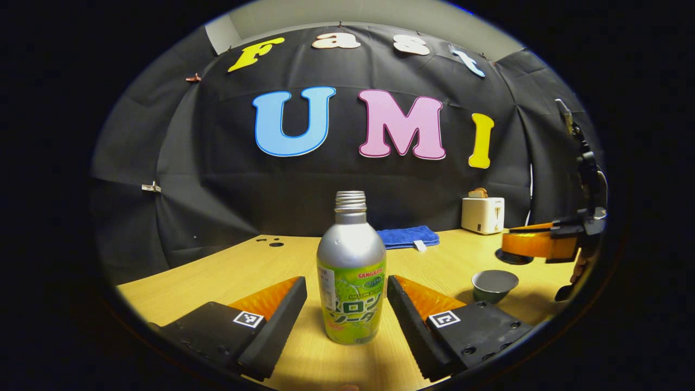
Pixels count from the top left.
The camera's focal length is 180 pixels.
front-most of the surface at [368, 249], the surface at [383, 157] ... the surface at [368, 249]
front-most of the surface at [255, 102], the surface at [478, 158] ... the surface at [255, 102]
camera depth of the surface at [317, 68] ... 19 in
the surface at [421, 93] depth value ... 21 in
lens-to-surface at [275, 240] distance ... 24 in
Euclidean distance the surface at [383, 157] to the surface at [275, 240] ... 21 in
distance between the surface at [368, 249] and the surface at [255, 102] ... 28 in
